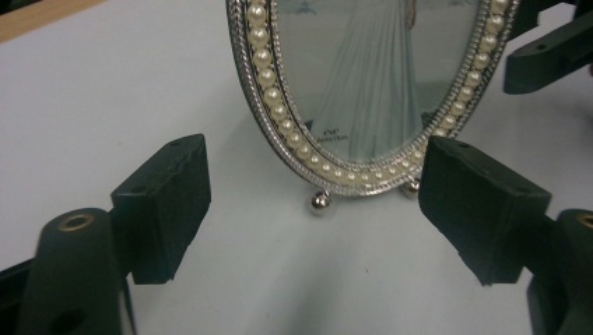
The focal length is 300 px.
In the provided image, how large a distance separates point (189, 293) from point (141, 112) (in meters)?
0.13

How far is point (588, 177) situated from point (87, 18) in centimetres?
42.7

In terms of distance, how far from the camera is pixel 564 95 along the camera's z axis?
0.25 meters

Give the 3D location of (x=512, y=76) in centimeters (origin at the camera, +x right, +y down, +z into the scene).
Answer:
(9.8, -4.2, 13.7)

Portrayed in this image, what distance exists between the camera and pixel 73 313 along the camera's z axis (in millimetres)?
49

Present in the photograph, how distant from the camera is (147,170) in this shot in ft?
0.26

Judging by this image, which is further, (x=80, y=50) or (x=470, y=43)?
(x=80, y=50)

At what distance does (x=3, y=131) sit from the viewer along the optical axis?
19.1 centimetres

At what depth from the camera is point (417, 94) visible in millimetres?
149

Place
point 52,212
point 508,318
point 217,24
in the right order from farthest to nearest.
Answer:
point 217,24, point 52,212, point 508,318

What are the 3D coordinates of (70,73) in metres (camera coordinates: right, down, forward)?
(-0.174, -0.073, 0.232)

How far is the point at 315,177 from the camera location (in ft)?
0.50

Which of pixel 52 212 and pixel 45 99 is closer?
pixel 52 212

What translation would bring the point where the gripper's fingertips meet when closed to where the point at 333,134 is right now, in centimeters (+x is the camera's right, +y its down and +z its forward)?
(1.3, -1.1, 3.9)

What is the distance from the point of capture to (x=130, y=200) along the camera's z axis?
7.0cm

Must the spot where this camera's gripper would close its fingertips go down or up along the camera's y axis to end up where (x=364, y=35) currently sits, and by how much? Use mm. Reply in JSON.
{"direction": "up", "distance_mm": 52}

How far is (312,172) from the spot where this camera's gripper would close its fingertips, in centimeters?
4.3

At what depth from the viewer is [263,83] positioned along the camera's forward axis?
4.93 inches

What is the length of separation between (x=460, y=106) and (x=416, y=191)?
0.05 meters

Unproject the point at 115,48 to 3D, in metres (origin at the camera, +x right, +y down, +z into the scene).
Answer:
(-0.155, -0.103, 0.258)

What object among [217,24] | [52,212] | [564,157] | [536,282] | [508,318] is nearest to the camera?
[536,282]

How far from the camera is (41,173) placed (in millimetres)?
172

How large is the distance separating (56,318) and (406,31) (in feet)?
0.49

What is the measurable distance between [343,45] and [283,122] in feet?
0.14

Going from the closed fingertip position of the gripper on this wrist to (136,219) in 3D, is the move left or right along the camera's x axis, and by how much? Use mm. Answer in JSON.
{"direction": "left", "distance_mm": 43}

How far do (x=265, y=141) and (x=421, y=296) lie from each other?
0.409 ft

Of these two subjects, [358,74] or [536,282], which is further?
[358,74]
